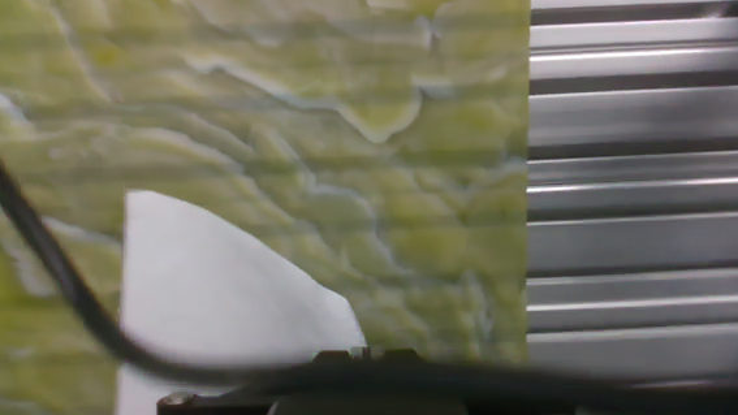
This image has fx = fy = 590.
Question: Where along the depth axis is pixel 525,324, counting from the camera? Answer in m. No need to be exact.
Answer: 0.38

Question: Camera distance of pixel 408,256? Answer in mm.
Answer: 367

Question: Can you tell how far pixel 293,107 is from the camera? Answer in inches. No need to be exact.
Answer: 14

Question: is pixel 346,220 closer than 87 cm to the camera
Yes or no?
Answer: Yes

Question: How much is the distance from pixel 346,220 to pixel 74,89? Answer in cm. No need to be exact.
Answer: 18

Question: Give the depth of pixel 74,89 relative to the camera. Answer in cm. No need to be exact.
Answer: 34

